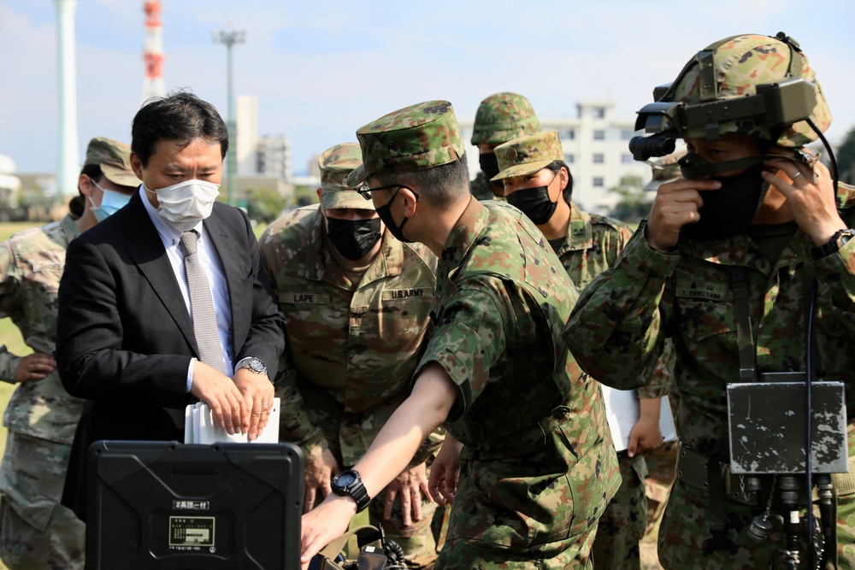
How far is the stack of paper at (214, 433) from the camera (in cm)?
306.4
